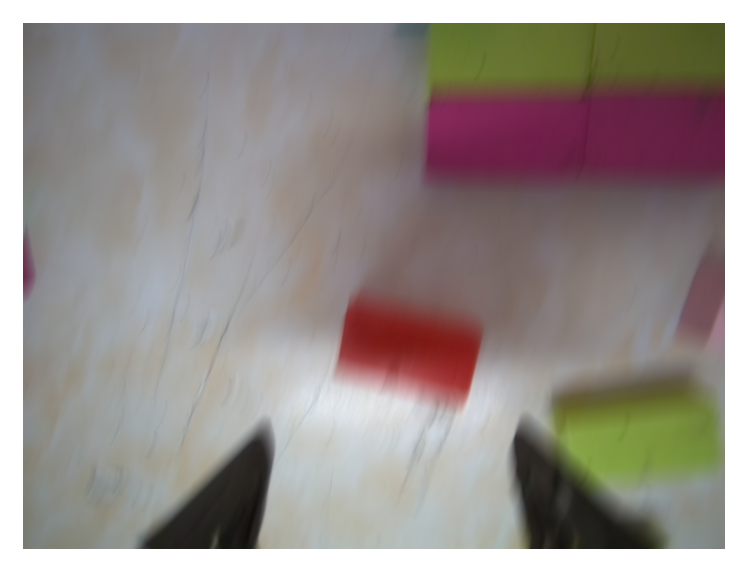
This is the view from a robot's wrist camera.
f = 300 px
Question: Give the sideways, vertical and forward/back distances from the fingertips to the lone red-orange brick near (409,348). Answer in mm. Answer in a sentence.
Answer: The hand-frame displacement from the fingertips to the lone red-orange brick near (409,348) is 9 mm right, 5 mm up and 42 mm forward.

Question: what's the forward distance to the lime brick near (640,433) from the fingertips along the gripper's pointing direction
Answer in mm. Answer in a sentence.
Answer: Along the tool axis, the lime brick near (640,433) sits beyond the tool tip by 23 mm.

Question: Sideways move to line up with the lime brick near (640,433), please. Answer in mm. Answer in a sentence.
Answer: Centering the tool tip on the lime brick near (640,433) calls for a sideways translation of 106 mm right.

